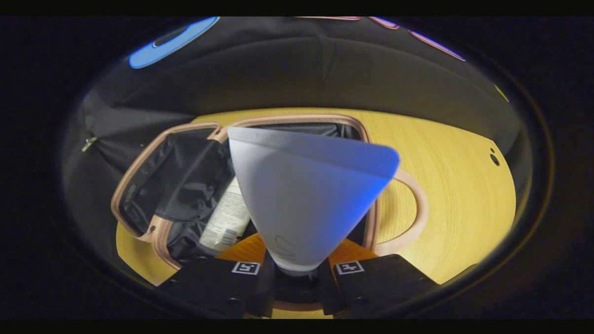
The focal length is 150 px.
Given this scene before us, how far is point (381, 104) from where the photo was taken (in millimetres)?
286

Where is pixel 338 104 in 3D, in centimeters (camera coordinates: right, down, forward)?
(10.5, -18.2, 33.9)

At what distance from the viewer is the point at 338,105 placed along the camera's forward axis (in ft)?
1.115

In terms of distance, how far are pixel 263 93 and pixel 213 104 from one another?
6.75 inches

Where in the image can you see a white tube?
(307, 193)

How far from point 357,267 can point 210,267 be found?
84 mm

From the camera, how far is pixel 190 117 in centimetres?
35.9

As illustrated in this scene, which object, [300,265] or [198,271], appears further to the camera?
[300,265]

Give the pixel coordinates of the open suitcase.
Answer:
(173, 182)

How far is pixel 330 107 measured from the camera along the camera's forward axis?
359 millimetres

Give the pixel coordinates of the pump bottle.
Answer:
(225, 219)

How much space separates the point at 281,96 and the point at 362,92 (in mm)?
205

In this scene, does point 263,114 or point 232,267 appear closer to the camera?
point 232,267

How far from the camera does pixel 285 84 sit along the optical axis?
306 mm

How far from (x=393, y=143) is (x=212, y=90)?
1.602 ft

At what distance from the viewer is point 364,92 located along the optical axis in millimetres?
265

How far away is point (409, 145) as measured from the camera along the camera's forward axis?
0.231m

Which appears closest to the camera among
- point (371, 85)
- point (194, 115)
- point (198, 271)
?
point (198, 271)

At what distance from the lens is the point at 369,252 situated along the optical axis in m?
0.079

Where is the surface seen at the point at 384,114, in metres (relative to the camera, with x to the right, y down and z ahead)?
(0.224, -0.159, 0.306)
